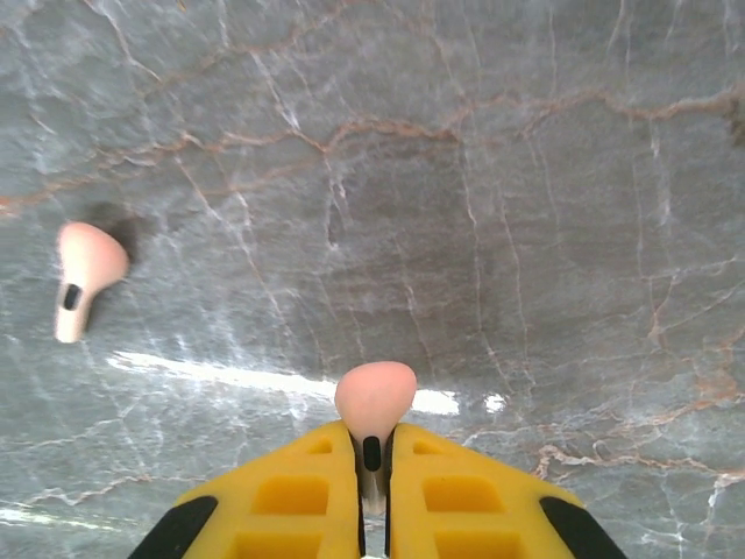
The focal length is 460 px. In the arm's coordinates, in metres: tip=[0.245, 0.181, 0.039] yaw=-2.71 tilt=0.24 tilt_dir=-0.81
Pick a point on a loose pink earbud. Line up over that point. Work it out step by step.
Loose pink earbud: at (87, 274)
Spot straight below the gripper: (386, 385)
Offset right in the image: about -0.068 m
Offset up in the image: about 0.032 m
Image right, in the arm's axes = (cos(yaw), sin(yaw)) = (cos(-2.71), sin(-2.71)) = (-0.908, -0.418)
Image up, in the arm's axes = (-sin(yaw), cos(yaw)) = (0.418, -0.908)
Move = offset right * image right + offset up * image up = -0.068 * (-0.908, -0.418) + 0.032 * (0.418, -0.908) = (0.075, -0.001) m
New position = tip + move = (0.245, 0.181) + (0.075, -0.001) = (0.320, 0.180) m
Distance to move = sqrt(0.075^2 + (-0.001)^2) = 0.075 m
Lined up before moving (within 0.02 m)? 0.075 >= 0.02, so no
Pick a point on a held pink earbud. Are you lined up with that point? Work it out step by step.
Held pink earbud: at (375, 403)
Spot straight below the gripper: (386, 385)
Offset right in the image: about -0.001 m
Offset up in the image: about 0.008 m (measured in the arm's xy plane; from this camera angle, the point appears below the landing spot)
Image right, in the arm's axes = (cos(yaw), sin(yaw)) = (cos(-2.71), sin(-2.71)) = (-0.908, -0.418)
Image up, in the arm's axes = (-sin(yaw), cos(yaw)) = (0.418, -0.908)
Move = offset right * image right + offset up * image up = -0.001 * (-0.908, -0.418) + 0.008 * (0.418, -0.908) = (0.004, -0.007) m
New position = tip + move = (0.245, 0.181) + (0.004, -0.007) = (0.249, 0.174) m
Distance to move = sqrt(0.004^2 + (-0.007)^2) = 0.008 m
Lined up (within 0.02 m)? 0.008 < 0.02, so yes
